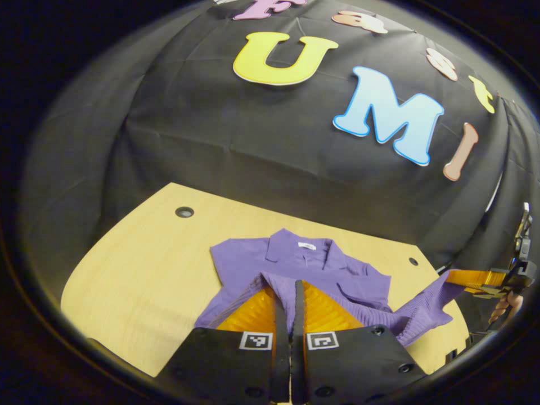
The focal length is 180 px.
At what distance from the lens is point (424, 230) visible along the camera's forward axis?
2.028 feet

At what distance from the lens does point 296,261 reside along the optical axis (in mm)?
436

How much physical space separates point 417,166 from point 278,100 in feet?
1.893

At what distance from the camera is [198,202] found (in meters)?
0.603

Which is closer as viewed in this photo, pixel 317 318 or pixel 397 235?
pixel 317 318

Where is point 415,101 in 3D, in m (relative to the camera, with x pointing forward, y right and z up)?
(0.386, 0.514, 0.433)

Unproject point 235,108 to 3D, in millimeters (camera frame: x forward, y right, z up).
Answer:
(545, -128, 371)

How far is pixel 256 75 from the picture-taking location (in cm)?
48.8

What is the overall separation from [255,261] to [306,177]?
364 millimetres

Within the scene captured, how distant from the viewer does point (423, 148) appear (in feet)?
1.508

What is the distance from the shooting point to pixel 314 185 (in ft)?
2.006

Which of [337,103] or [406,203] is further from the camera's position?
[406,203]

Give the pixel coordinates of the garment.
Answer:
(312, 264)

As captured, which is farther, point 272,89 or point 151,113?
point 151,113

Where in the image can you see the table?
(143, 280)

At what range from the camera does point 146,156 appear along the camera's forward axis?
68.9cm

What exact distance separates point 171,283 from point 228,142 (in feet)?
1.735

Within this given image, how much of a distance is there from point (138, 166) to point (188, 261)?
27.64 inches

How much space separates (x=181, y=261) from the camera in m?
0.366
